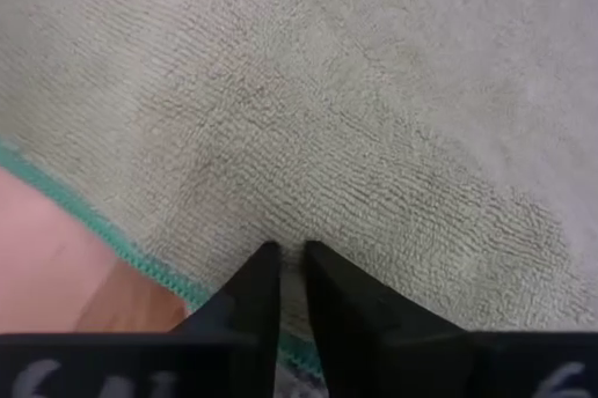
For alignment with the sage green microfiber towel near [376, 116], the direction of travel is right.
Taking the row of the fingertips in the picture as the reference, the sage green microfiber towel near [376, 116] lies above it.
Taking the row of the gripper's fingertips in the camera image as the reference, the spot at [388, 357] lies below it.
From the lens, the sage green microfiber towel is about 0.118 meters away.
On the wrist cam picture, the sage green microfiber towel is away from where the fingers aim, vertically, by 0.038 meters up.
